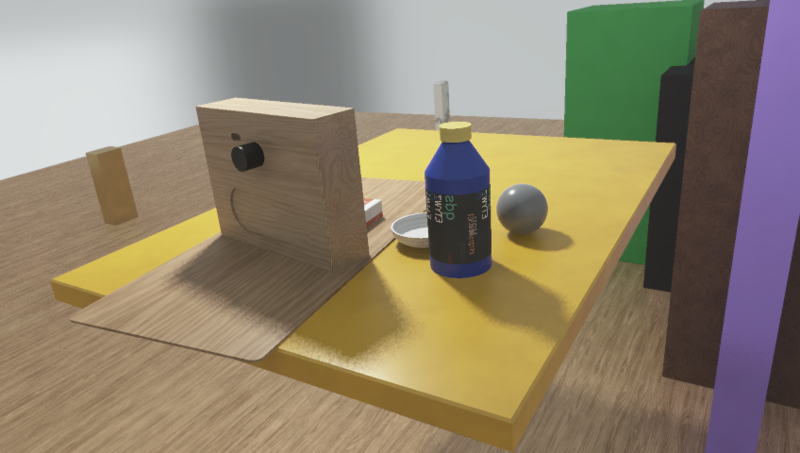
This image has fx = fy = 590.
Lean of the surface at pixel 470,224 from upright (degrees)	0
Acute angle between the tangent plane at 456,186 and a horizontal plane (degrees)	90
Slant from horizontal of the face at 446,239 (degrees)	90
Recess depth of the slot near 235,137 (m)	0.008
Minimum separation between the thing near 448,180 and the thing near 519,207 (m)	0.044
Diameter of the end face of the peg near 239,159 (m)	0.027
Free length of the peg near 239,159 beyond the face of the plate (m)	0.022
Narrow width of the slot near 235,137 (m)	0.008
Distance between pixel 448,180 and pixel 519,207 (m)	0.125
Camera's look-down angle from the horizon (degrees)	22
